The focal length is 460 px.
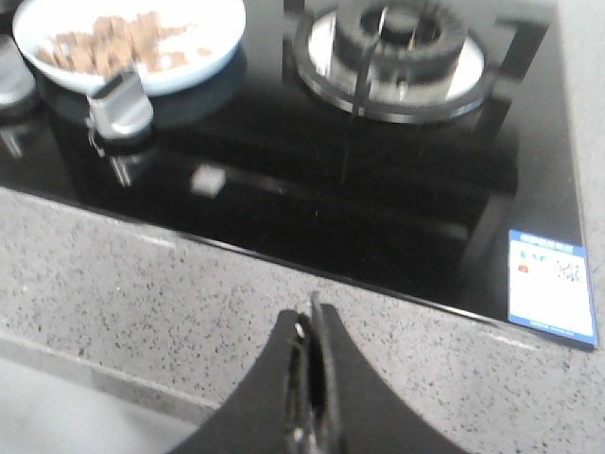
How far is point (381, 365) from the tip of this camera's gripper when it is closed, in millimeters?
137

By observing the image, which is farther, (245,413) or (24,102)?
(24,102)

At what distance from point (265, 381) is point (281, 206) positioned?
22.3 centimetres

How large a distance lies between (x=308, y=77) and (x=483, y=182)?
160 millimetres

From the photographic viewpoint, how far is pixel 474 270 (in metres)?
0.275

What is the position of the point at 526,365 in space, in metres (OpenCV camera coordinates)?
(0.118, 0.078, 0.245)

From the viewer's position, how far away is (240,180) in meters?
0.315

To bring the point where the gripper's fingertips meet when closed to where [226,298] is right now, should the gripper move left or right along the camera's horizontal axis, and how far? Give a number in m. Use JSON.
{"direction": "left", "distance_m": 0.044}

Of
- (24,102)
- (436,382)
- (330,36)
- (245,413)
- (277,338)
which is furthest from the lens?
(330,36)

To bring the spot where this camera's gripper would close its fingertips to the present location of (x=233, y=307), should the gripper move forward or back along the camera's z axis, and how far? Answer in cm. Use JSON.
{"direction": "forward", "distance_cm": 14.1}

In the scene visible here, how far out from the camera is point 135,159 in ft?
1.057

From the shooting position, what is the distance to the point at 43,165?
1.036 feet

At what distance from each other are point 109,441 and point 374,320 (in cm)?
14.2

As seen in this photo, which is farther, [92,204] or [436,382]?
[92,204]

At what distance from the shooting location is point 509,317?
0.256 metres

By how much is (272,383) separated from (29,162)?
0.304m

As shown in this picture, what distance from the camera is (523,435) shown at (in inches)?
8.74

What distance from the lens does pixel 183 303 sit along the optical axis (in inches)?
10.15

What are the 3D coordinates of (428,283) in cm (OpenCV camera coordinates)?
(7.4, 3.9, 26.8)

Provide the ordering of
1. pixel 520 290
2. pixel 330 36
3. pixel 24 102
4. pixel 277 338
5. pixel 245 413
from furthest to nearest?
1. pixel 330 36
2. pixel 24 102
3. pixel 520 290
4. pixel 277 338
5. pixel 245 413

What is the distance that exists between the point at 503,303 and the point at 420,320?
0.157ft

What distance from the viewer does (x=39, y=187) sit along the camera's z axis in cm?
30.4

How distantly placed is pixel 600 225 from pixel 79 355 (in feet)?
1.075

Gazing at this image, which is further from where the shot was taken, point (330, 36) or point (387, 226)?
point (330, 36)

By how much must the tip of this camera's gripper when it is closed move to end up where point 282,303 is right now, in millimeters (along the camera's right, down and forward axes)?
(-13, 17, 145)

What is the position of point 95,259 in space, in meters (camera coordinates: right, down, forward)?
(-0.118, 0.025, 0.273)

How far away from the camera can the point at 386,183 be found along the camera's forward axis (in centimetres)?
32.0
